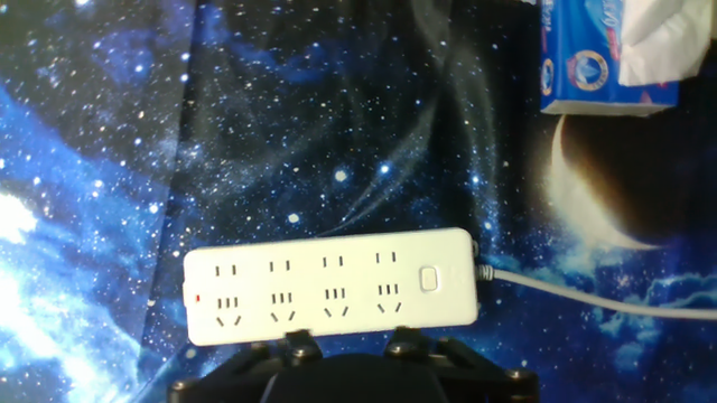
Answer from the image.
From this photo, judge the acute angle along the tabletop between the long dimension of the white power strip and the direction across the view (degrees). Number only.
4
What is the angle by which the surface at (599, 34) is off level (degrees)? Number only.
1
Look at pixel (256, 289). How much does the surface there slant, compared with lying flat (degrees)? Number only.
2
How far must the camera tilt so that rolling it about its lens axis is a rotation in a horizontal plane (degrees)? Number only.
1
